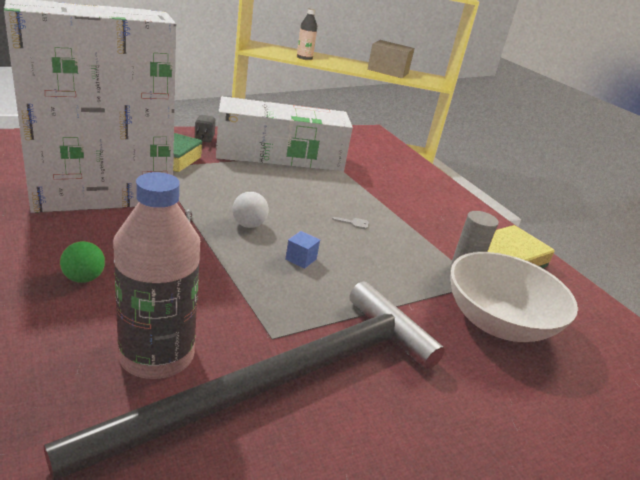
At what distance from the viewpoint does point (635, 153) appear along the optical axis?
12.672 ft

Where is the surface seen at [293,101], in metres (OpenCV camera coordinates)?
(-0.176, -0.920, 3.633)

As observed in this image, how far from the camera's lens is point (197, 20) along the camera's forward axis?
3.131m

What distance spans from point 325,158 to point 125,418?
556 mm

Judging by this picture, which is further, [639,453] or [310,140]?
[310,140]

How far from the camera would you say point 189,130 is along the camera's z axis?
3.012ft

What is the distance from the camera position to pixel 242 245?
0.642 meters

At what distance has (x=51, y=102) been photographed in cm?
57.8

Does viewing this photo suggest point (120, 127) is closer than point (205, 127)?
Yes

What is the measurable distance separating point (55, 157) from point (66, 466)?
373mm

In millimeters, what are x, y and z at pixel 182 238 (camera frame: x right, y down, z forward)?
(-102, -1, 404)

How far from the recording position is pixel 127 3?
2.843 meters

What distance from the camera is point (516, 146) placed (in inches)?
140.66

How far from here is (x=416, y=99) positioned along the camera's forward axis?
415.3 cm

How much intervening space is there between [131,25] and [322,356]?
1.284ft

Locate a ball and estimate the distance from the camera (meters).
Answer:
[250, 209], 0.650 meters

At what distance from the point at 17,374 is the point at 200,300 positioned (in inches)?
6.76

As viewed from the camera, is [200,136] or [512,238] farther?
[200,136]
